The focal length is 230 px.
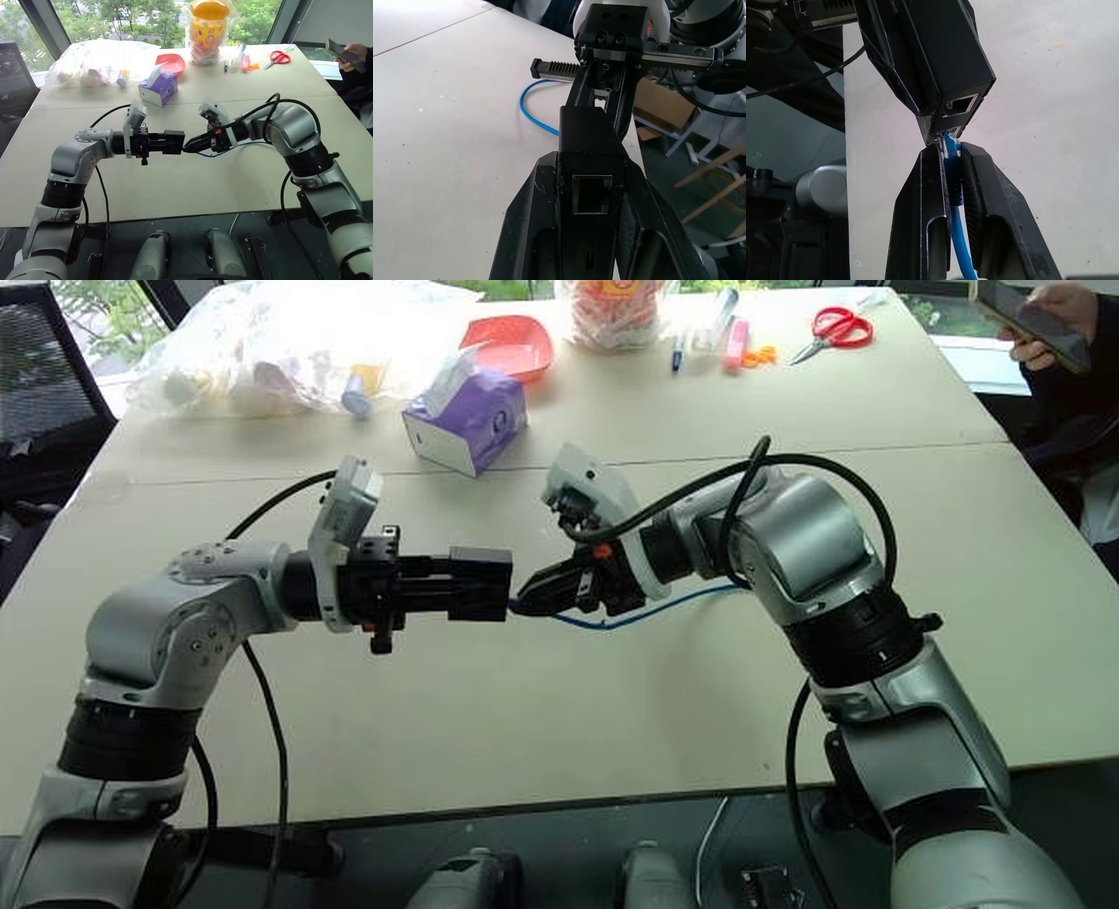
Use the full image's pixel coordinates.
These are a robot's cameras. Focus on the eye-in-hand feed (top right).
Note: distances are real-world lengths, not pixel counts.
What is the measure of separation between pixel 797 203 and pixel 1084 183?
38.9 centimetres

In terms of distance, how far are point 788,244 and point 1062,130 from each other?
345 millimetres

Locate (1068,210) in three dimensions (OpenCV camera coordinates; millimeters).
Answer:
(102, 52, 166)

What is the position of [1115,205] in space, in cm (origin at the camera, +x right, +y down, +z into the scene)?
(12.9, 4.5, 15.9)

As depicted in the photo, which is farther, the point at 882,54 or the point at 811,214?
the point at 811,214

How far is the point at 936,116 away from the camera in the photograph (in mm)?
78

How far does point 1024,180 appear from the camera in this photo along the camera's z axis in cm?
18.7

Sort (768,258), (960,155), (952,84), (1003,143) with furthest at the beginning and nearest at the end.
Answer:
1. (768,258)
2. (1003,143)
3. (960,155)
4. (952,84)

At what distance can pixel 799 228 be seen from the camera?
1.056 feet

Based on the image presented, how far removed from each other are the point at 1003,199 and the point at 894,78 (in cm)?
5.3

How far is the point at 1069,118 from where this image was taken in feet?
0.646

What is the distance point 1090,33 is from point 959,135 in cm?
22.0

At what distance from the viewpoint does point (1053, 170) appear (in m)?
0.183

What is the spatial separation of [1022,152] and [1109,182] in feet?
0.208

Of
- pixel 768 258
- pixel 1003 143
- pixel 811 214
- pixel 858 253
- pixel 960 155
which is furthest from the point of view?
pixel 811 214

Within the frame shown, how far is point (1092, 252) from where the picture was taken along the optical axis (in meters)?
0.151

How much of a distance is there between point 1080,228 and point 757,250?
354 millimetres

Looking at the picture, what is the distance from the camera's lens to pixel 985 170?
0.242 feet

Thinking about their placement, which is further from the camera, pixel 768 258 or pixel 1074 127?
pixel 768 258

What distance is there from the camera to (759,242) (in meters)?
0.291

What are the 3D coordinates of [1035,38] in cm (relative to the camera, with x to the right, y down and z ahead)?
(11.2, -10.8, 24.3)

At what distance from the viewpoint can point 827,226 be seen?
0.357 m

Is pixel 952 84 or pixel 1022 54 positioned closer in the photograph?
pixel 952 84
